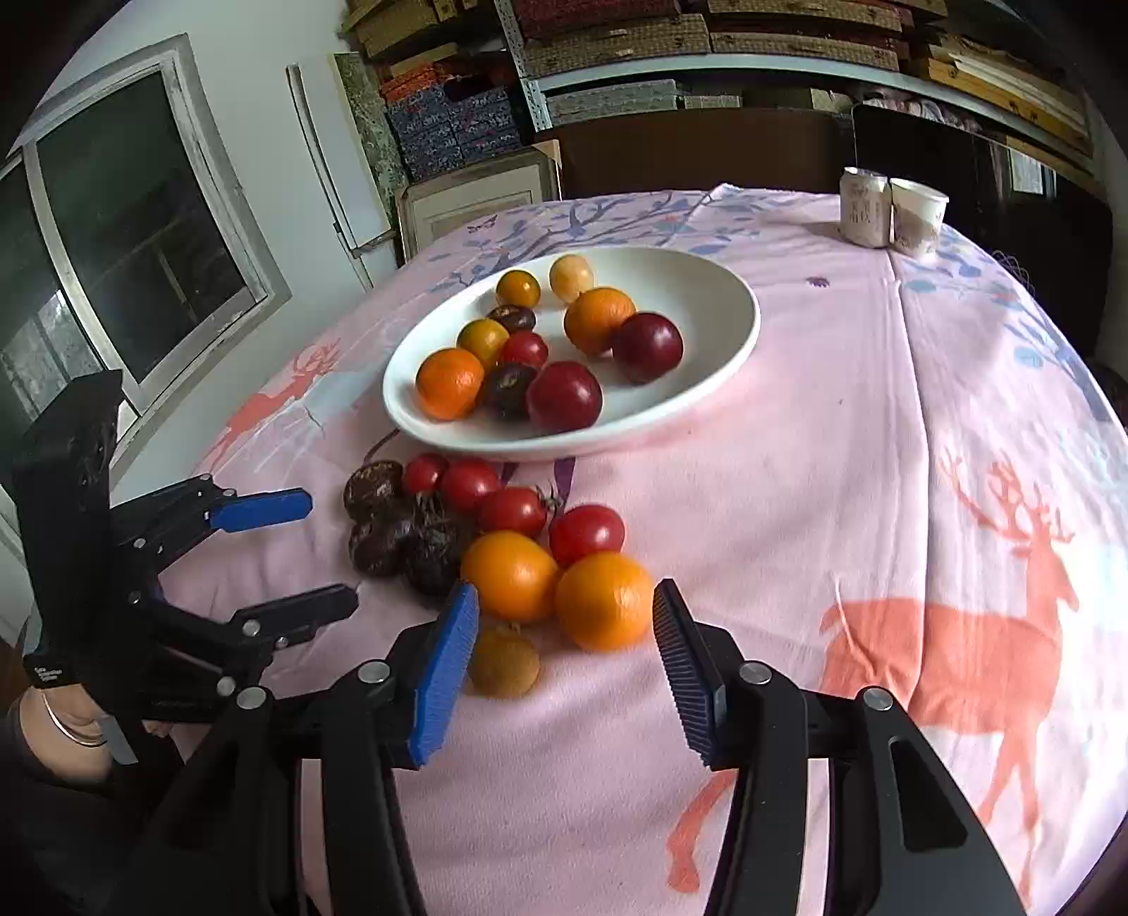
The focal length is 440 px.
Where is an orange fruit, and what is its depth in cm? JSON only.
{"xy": [605, 596], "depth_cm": 14.3}
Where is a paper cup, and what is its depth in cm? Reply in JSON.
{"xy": [863, 192], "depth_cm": 31.1}
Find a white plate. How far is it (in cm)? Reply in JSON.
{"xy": [714, 310], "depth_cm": 27.0}
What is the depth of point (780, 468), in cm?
19.5
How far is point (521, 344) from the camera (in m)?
0.268
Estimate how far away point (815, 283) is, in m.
0.309
